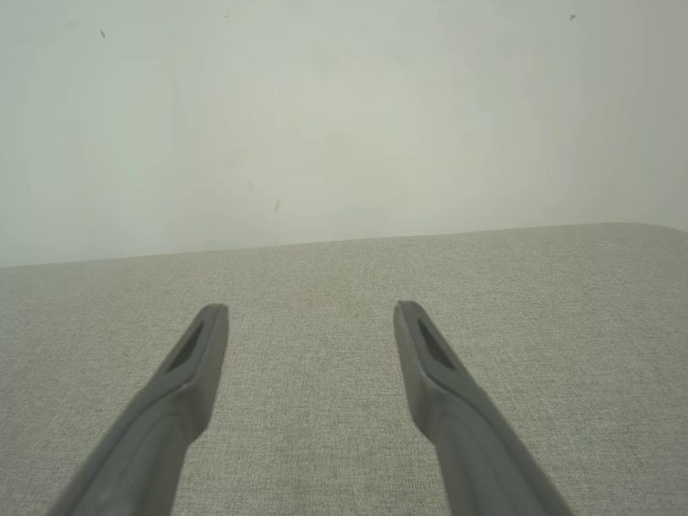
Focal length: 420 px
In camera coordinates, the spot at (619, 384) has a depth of 9.1 in.
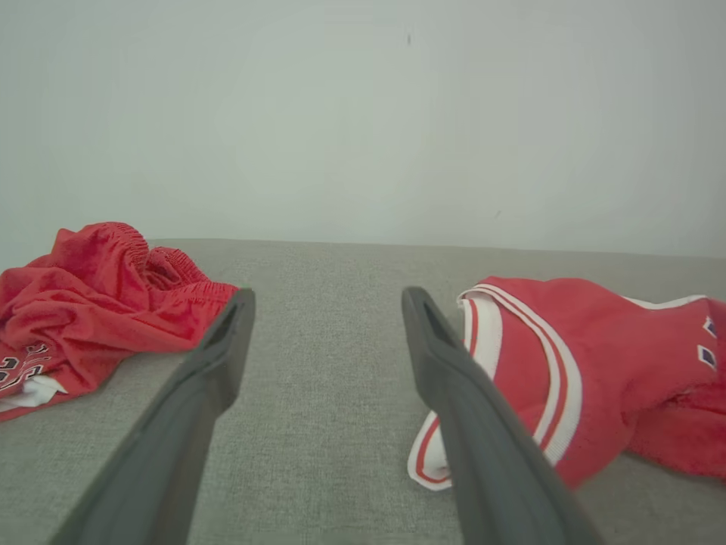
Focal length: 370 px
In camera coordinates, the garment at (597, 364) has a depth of 8.5 in.
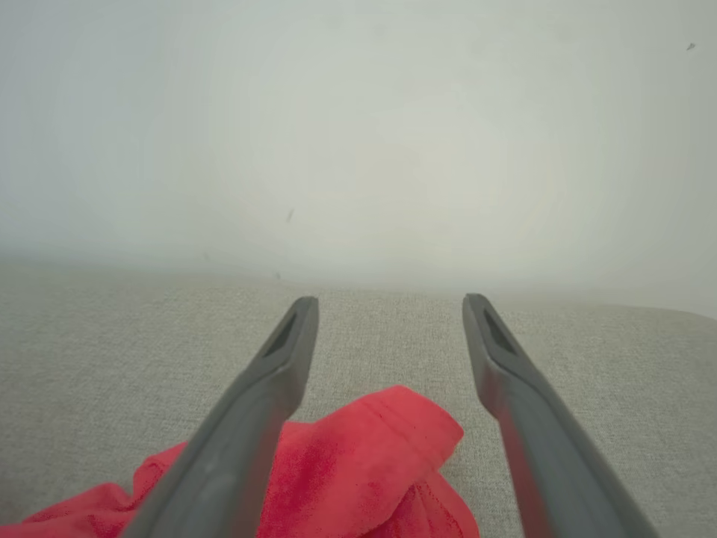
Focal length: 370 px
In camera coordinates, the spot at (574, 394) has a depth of 7.7 in.
